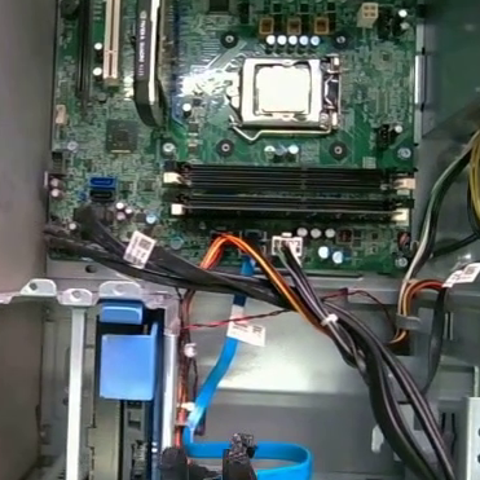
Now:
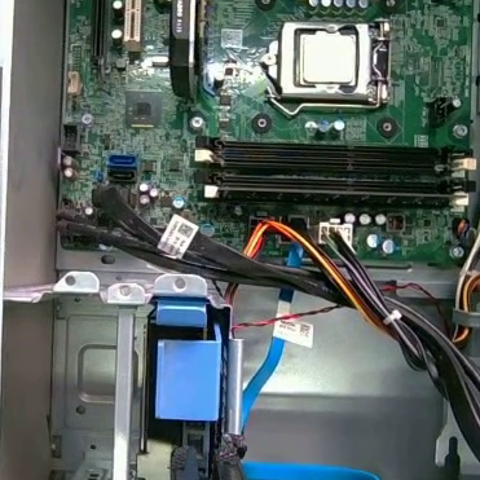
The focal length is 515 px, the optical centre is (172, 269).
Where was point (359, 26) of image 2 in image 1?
[311, 61]
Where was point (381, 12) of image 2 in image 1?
[332, 48]
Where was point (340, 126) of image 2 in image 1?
[295, 150]
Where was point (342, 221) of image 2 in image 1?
[293, 235]
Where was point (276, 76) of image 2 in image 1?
[238, 106]
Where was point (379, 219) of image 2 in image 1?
[329, 233]
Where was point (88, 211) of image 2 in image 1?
[72, 226]
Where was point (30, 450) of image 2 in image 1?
[17, 433]
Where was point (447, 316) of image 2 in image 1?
[393, 320]
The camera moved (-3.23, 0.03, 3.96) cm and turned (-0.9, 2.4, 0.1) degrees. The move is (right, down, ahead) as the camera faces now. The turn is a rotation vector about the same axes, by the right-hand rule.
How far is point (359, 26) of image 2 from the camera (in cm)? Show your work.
Same point in image 1: (311, 61)
Lens distortion: small
Corrected for the turn = (311, 61) rotated by (0.9, -2.4, -0.1) degrees = (289, 54)
Disparity in x = 289 − 359 = -70 px
Pixels from centre = 289 − 172 = 117 px
Depth = (focal length × move right − pixels from centre × move ahead) / disparity = (515 × (-3.23) − 117 × 3.96) / (-70) = (-1663.45 − 463.32) / (-70) = -2126.77 / (-70) = 30.4 cm
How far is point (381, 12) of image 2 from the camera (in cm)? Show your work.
Same point in image 1: (332, 48)
Lens distortion: small
Corrected for the turn = (332, 48) rotated by (0.9, -2.4, -0.1) degrees = (309, 41)
Disparity in x = 309 − 381 = -72 px
Pixels from centre = 309 − 172 = 137 px
Depth = (focal length × move right − pixels from centre × move ahead) / disparity = (515 × (-3.23) − 137 × 3.96) / (-72) = (-1663.45 − 542.52) / (-72) = -2205.97 / (-72) = 30.6 cm
